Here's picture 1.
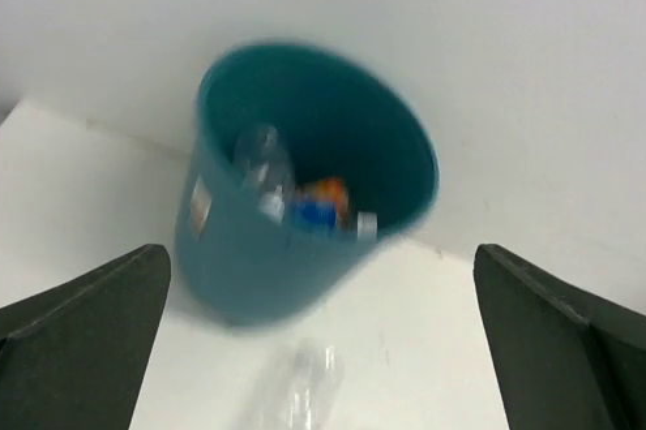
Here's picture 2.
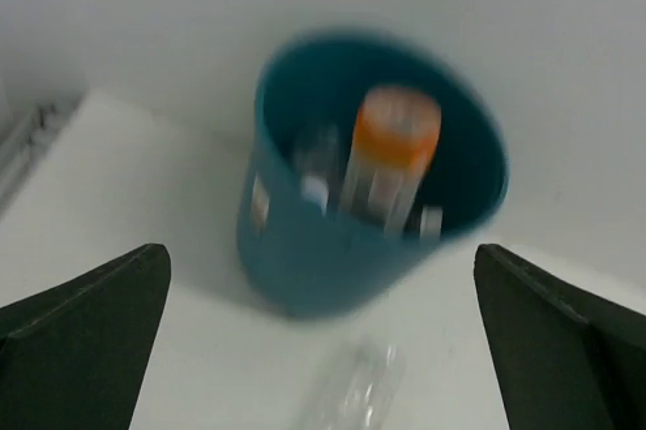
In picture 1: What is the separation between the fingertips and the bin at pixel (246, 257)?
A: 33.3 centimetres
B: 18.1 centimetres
A

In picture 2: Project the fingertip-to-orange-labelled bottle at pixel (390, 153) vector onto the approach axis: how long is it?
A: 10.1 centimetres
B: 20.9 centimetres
B

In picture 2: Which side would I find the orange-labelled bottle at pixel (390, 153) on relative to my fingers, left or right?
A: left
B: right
B

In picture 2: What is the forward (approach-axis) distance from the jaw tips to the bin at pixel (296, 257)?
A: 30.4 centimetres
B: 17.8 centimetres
B

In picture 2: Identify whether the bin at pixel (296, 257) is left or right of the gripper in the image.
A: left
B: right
A

